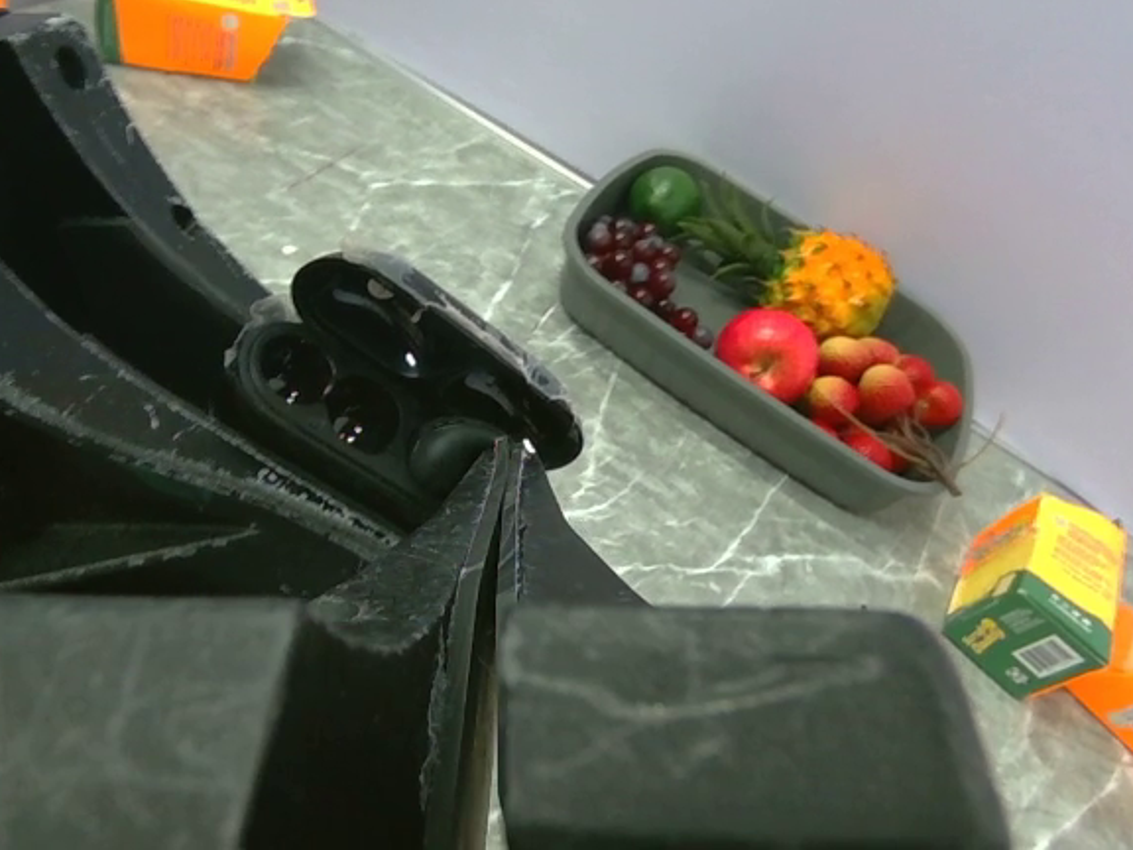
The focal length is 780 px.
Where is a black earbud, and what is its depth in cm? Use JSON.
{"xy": [449, 445], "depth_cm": 15.1}
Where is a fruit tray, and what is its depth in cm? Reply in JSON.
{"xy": [777, 431], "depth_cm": 56.2}
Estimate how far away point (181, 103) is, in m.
0.628
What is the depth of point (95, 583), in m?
0.135
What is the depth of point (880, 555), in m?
0.575
